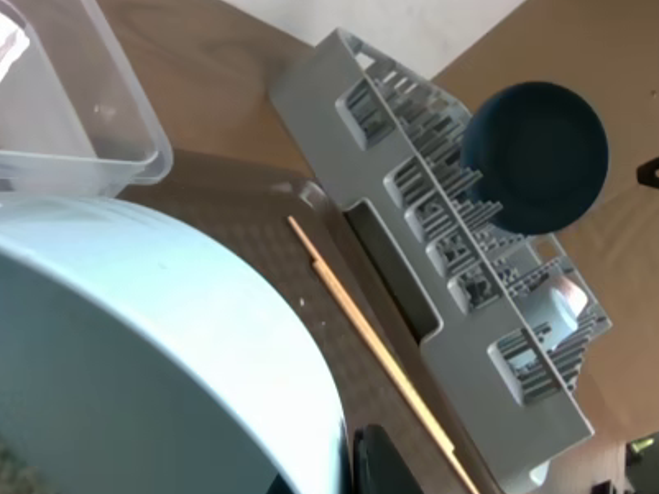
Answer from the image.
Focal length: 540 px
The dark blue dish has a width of 18.3 cm.
